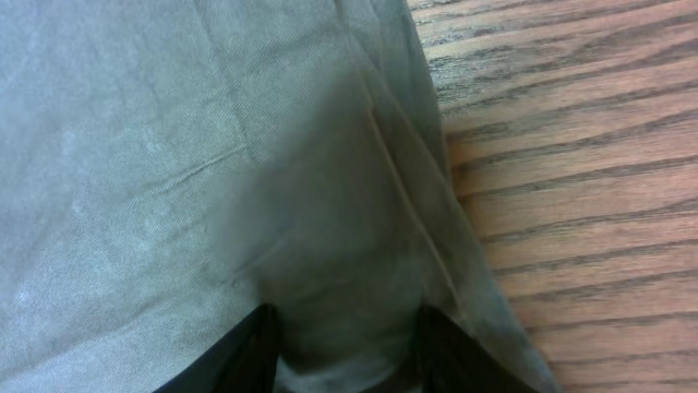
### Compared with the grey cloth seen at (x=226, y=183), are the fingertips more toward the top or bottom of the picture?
bottom

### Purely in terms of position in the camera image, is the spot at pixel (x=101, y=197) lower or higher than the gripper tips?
higher

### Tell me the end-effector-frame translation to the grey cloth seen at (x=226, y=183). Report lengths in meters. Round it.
0.03 meters left, 0.03 meters up and 0.02 meters forward

